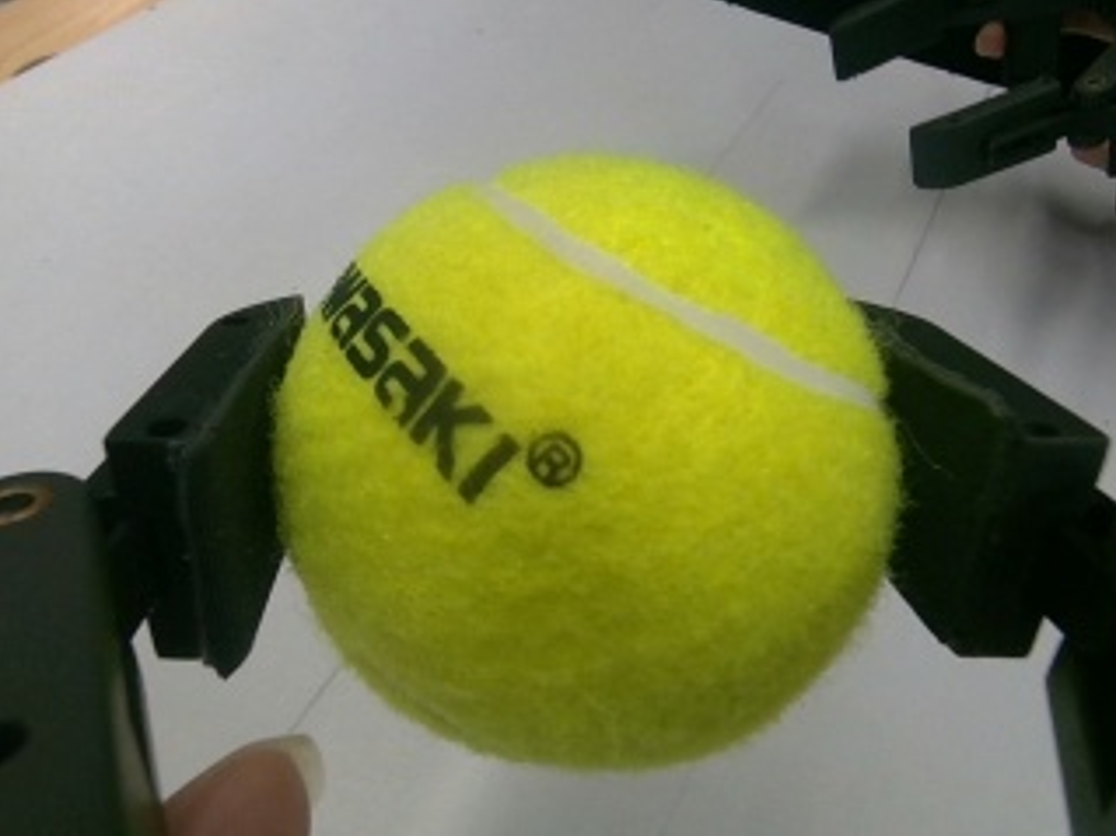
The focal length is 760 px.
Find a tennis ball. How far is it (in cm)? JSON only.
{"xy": [589, 470], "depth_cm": 5.3}
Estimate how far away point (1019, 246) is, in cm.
33.0
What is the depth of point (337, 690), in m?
0.20
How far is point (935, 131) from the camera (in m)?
0.23
